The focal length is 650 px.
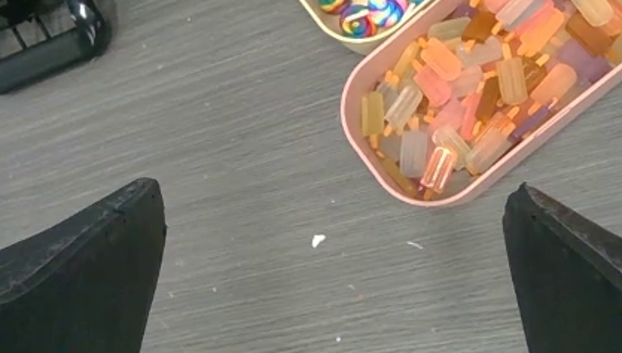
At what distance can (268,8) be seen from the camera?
18.18 inches

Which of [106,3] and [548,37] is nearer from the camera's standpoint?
[548,37]

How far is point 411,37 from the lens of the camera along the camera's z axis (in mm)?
388

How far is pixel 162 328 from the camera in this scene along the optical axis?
466 millimetres

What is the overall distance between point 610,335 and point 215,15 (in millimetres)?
427

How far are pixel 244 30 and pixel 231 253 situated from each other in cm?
16.0

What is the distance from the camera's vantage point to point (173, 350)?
46.1 centimetres

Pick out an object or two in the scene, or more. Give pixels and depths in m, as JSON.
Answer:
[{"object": "candies", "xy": [497, 57], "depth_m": 0.369}]

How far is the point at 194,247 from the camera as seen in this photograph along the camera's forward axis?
0.46 meters

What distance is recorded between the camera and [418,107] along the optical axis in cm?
38.9

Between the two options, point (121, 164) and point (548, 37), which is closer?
point (548, 37)

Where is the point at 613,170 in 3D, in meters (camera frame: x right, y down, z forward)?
(0.174, -0.003, 0.361)

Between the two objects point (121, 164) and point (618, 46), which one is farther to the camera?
point (121, 164)

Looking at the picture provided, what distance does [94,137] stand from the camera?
509 millimetres

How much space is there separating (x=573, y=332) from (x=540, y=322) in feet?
0.06

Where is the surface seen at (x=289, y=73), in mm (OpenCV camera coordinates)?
(-15, -72, 449)

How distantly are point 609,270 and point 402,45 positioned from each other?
31.0 centimetres

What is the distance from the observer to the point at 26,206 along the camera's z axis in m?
0.53
